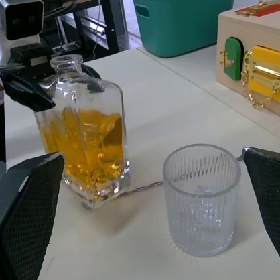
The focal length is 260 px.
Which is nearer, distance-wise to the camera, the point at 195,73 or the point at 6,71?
the point at 6,71

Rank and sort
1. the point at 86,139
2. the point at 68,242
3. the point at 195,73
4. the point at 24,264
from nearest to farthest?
the point at 24,264, the point at 86,139, the point at 68,242, the point at 195,73

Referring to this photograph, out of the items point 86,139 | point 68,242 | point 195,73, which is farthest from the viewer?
point 195,73

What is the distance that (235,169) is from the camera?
0.227 metres

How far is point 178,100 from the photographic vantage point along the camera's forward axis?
0.508m

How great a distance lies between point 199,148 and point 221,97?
26.9cm

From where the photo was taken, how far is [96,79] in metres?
0.245

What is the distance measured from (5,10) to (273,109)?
1.301ft

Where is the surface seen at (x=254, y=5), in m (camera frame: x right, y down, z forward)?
(0.203, -0.240, 0.472)

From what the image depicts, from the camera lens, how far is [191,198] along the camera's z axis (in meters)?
0.214

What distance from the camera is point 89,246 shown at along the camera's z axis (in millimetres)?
285

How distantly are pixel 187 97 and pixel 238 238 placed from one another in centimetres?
30.2

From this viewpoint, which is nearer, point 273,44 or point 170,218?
point 170,218

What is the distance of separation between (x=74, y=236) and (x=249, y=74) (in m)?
0.370

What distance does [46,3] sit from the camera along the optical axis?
12.03 inches

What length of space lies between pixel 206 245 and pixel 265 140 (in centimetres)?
20.6

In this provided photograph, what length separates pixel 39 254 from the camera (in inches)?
2.95

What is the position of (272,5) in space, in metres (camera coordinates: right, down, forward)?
(0.227, -0.231, 0.455)

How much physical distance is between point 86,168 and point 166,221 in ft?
0.373

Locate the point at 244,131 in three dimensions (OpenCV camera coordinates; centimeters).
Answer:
(16.2, -1.4, 41.3)

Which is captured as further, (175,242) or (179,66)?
(179,66)

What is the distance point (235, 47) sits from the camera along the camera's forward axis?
45.9 centimetres

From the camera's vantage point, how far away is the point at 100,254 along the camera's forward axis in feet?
0.908
